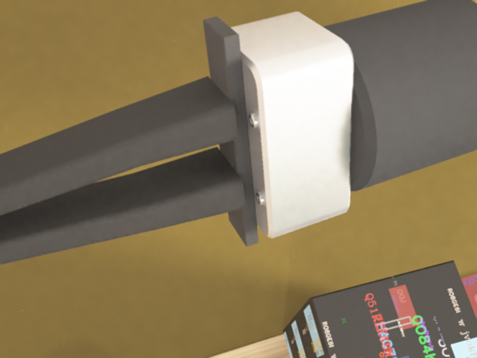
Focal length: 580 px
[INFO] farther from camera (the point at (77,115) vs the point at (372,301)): point at (77,115)
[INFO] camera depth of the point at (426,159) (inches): 8.9
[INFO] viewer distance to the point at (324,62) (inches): 7.6
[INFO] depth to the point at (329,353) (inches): 9.4
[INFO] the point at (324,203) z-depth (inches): 8.9
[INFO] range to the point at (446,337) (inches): 9.5
